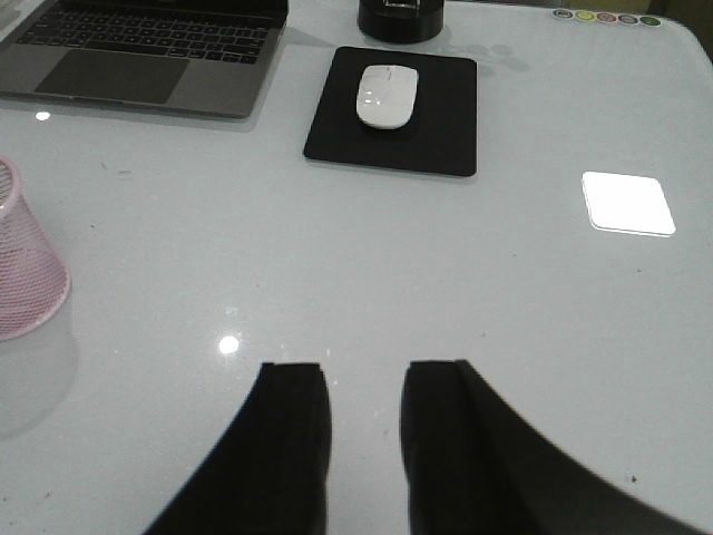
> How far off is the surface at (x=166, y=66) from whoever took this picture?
About 60.1 cm.
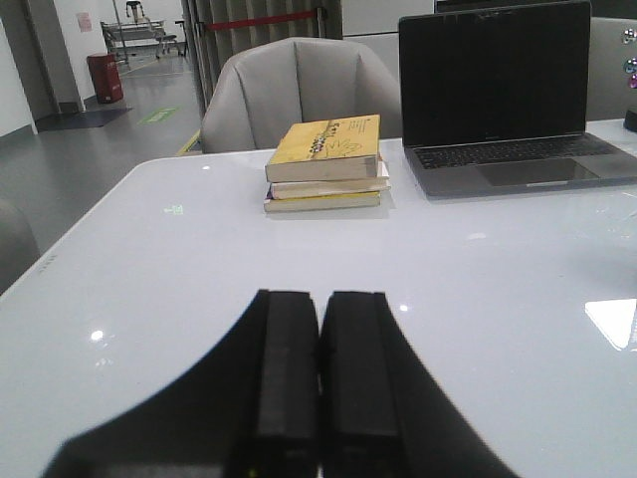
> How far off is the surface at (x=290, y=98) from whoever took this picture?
About 117.9 cm.
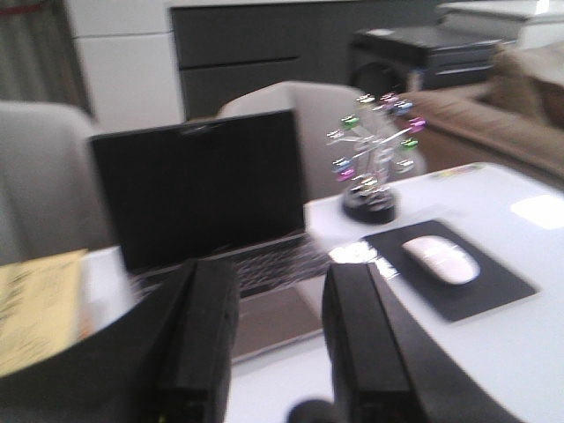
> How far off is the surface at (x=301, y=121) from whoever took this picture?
About 99.3 cm.
